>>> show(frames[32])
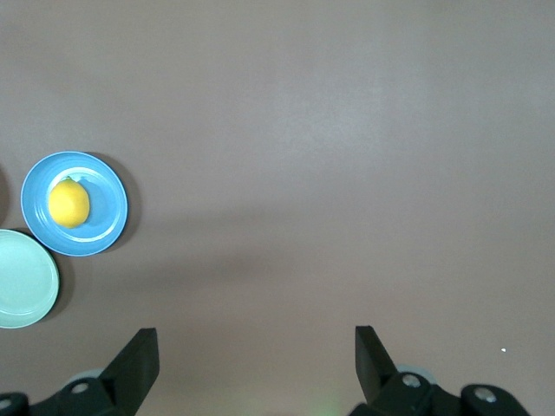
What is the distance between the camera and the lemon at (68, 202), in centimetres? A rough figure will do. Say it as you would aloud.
fifty-eight centimetres
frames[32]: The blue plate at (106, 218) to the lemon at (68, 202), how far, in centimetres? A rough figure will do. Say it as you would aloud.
seven centimetres
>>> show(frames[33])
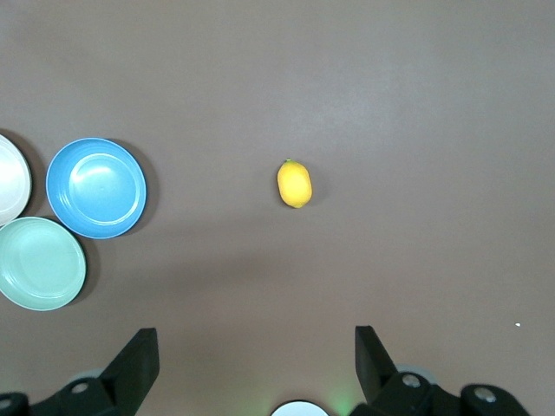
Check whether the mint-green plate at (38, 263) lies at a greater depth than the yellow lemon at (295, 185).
yes
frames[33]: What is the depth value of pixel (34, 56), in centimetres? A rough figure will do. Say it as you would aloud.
sixty-four centimetres
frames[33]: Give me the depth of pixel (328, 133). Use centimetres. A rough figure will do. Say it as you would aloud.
sixty-four centimetres
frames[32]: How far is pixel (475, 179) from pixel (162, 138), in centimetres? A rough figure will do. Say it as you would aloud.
fifty-nine centimetres
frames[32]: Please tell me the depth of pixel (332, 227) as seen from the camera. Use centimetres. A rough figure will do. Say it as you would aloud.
sixty-four centimetres
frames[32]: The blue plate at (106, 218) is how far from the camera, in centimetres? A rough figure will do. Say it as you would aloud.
sixty-three centimetres
